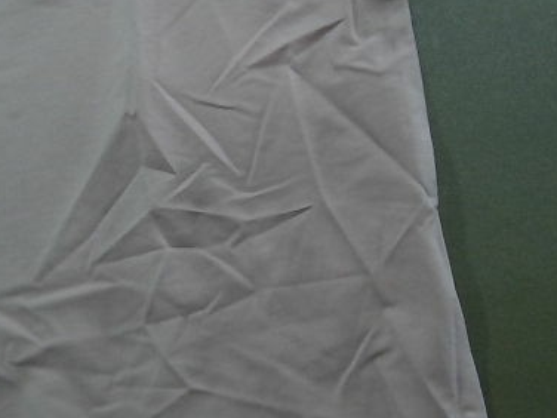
Prompt: In this picture, how far from the camera is the spot at pixel (209, 177)?
Response: ~259 millimeters.

Prompt: what depth is the spot at pixel (163, 79) at
Response: ~272 millimeters.

Prompt: what is distance of the spot at pixel (443, 165) to the camera
Response: ~242 millimeters.

Prompt: is the camera less than 410 millimeters away from the spot at pixel (43, 77)
(Y/N)
Response: Y.

Prompt: Quick one: depth of the spot at pixel (414, 309)?
Response: ~232 millimeters.

Prompt: How far back from the lens is the spot at pixel (359, 74)?
Response: ~255 millimeters.

Prompt: Find the real distance, not the image one, between the spot at pixel (209, 177) and the spot at pixel (414, 309).
Response: ~89 millimeters.

